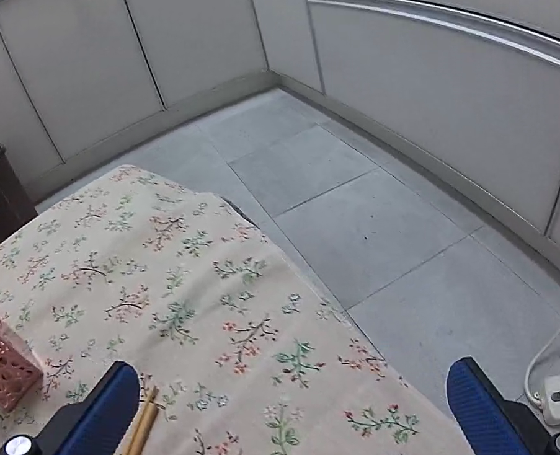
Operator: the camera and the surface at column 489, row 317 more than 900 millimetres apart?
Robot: No
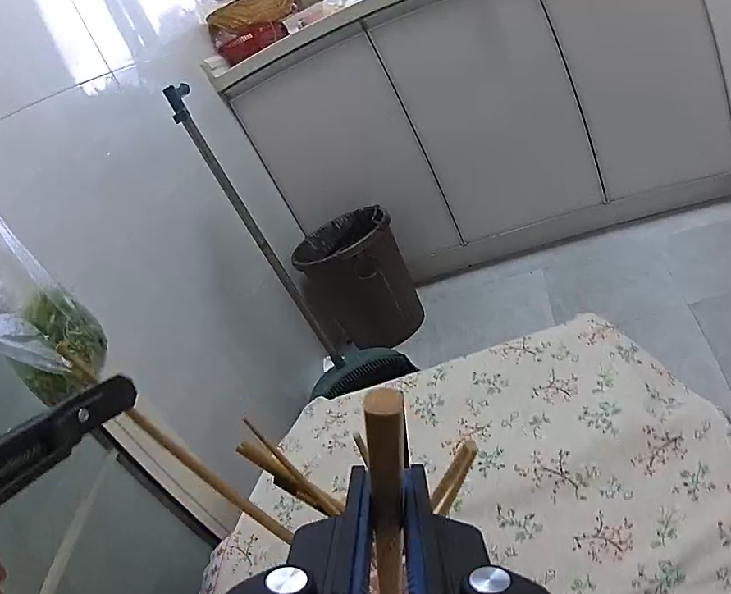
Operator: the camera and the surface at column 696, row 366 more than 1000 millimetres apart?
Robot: No
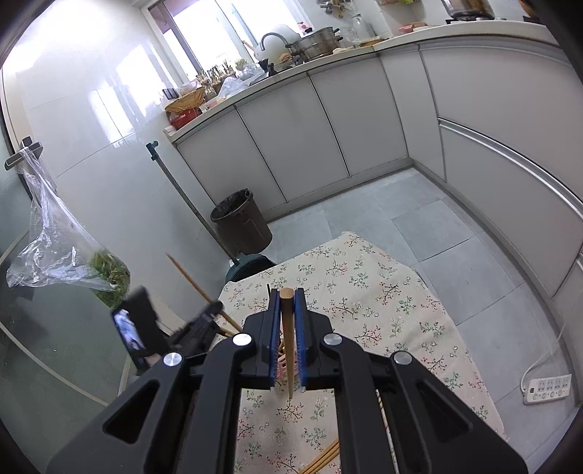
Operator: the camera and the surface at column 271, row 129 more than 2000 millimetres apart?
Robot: No
